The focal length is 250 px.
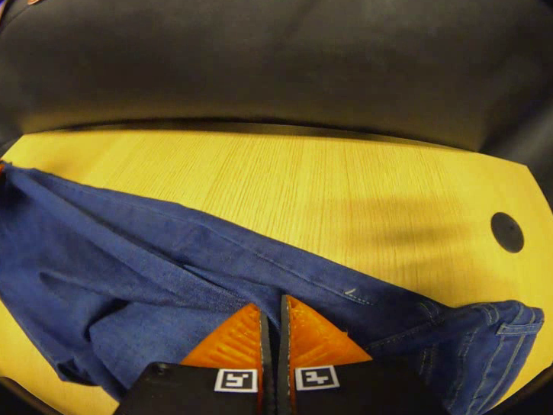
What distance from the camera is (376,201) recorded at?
19.7 centimetres

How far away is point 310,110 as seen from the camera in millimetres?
222

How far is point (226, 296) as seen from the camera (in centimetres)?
14.1

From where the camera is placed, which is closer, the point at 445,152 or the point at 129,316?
the point at 129,316

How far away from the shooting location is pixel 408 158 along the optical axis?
9.00 inches

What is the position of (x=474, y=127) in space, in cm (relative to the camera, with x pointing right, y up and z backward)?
(22.9, 10.1, -19.7)

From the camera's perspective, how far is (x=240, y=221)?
0.188m

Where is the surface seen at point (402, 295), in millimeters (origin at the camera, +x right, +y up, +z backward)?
(85, -69, -140)

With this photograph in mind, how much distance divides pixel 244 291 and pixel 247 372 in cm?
7.6

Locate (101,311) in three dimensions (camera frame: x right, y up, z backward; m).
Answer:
(-0.129, -0.090, -0.130)

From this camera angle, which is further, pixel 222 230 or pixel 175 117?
pixel 175 117

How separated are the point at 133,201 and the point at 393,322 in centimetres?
23.2

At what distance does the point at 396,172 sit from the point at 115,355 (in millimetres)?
301

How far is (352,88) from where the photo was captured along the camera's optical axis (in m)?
0.186

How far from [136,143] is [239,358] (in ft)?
0.925

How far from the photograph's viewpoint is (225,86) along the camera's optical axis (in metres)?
0.202

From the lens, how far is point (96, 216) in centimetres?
18.3

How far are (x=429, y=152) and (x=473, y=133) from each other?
0.233ft

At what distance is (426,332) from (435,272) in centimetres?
5.7

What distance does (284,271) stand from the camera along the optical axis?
15.6 centimetres

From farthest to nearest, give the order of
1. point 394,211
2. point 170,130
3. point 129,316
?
1. point 170,130
2. point 394,211
3. point 129,316

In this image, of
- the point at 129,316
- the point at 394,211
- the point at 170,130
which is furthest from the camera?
the point at 170,130

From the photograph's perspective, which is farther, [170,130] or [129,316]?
[170,130]
